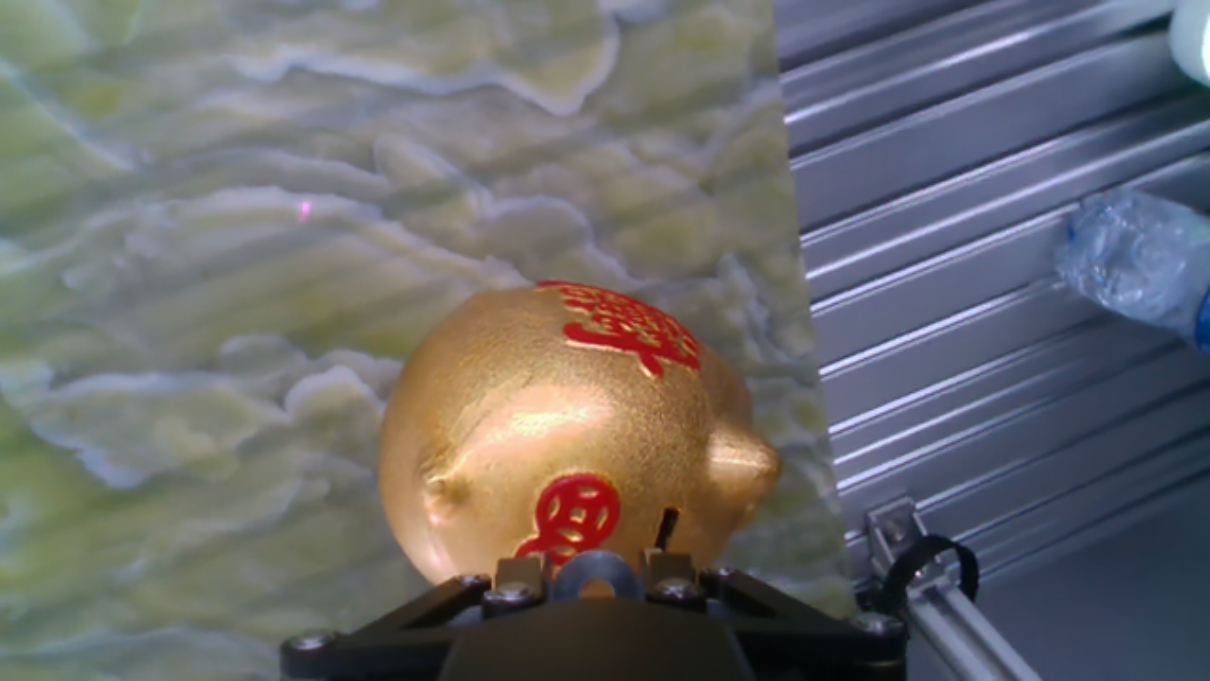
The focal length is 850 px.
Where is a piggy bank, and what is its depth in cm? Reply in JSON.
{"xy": [573, 445], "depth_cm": 28.1}
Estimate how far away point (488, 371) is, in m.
0.289
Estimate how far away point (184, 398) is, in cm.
35.5
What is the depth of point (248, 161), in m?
0.322
